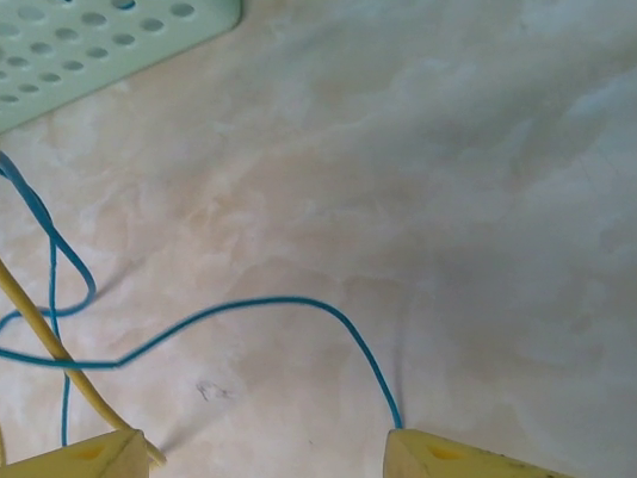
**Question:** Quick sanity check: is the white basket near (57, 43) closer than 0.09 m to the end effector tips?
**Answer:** No.

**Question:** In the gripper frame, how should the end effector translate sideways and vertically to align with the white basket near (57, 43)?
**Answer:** Left: 0.080 m, up: 0.075 m.

